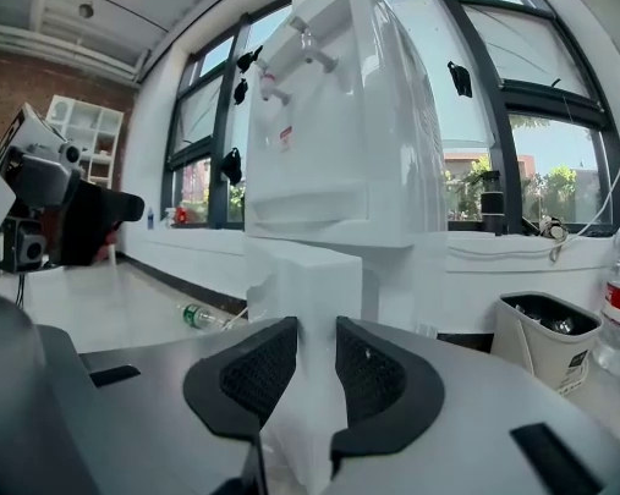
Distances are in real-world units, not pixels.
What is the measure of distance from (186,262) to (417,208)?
116.0 centimetres

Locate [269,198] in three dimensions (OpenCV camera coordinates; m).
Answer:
(-0.048, -0.057, 0.210)

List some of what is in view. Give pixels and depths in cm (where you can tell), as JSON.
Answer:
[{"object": "green bottle", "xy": [203, 315], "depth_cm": 67.3}, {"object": "dispenser", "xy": [338, 139], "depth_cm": 19.8}, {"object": "grey bin", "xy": [558, 335]}]

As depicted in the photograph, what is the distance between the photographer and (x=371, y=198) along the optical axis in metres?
0.15

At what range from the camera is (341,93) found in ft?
0.61

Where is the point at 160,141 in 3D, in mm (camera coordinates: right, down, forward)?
(-1592, -1083, 1460)

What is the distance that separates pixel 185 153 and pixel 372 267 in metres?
1.90

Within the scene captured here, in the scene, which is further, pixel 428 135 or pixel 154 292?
pixel 154 292

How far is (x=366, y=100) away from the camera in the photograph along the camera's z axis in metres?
0.14

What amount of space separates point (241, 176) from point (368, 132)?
1223 mm

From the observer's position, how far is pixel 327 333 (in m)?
0.11

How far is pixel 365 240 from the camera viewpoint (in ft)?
0.51

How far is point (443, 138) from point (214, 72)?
1.96 meters

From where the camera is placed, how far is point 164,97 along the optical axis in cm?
133.4

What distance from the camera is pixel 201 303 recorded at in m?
0.91

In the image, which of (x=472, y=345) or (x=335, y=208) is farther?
(x=472, y=345)

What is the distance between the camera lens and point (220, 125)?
1.13m

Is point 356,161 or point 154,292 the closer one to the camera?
point 356,161
